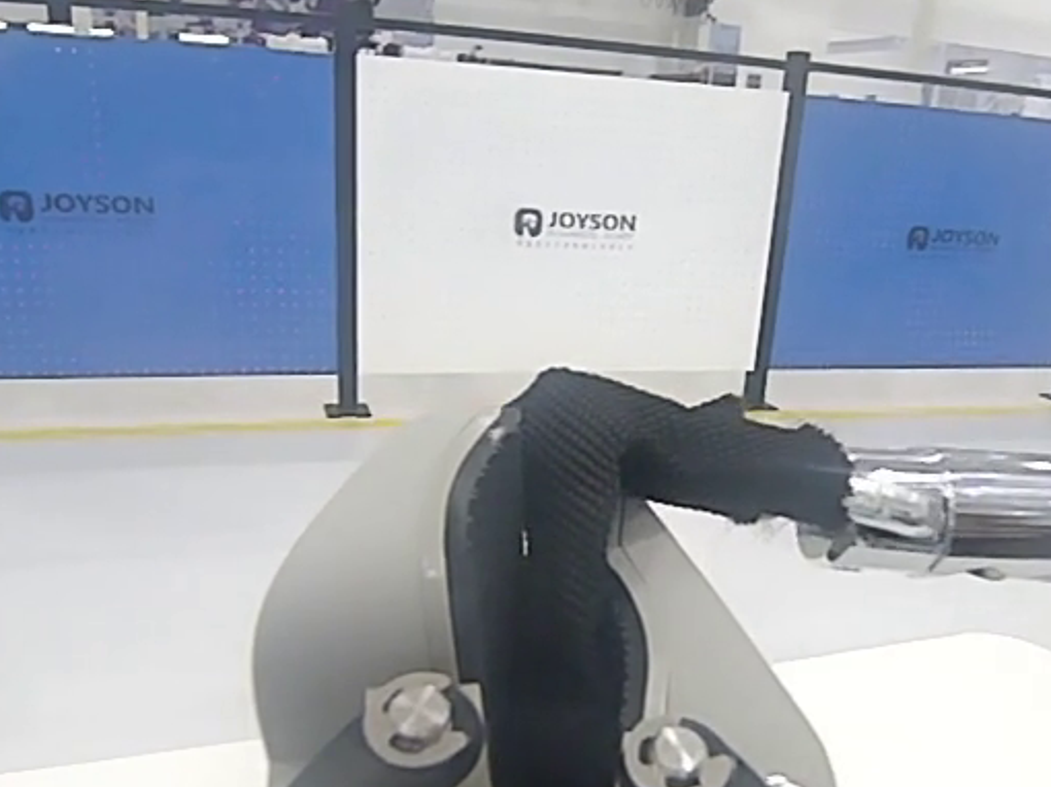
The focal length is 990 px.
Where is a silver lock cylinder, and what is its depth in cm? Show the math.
Position in the image: (1014, 514)
Edges: (990, 576), (998, 453)
Span in the image = √((998 − 990)² + (576 − 453)²) = 123 px
True span ≈ 1.8 cm
Distance = focal length × true span ÷ span in the image = 990 × 1.8 ÷ 123 = 14.5 cm
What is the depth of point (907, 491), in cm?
14.0
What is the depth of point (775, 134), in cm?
320.5
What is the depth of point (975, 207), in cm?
342.8
